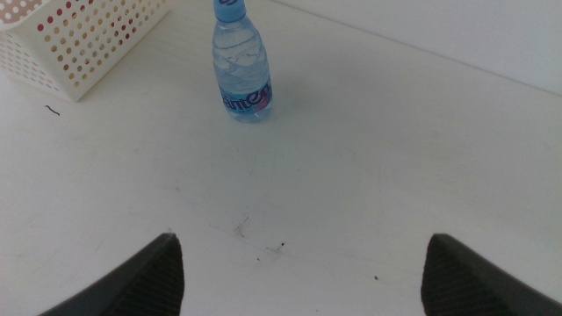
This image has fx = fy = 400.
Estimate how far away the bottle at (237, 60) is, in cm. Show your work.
True size ≈ 6.3 cm
Edge pixels: (213, 64), (266, 56)
Size in the image = √((266 - 213)² + (64 - 56)²) = 54 px
Distance = focal length · true size / size in the image = 400 · 6.3 / 54 = 46.7 cm
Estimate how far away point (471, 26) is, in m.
0.520
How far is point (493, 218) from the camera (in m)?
0.440
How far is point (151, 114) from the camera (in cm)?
54.3
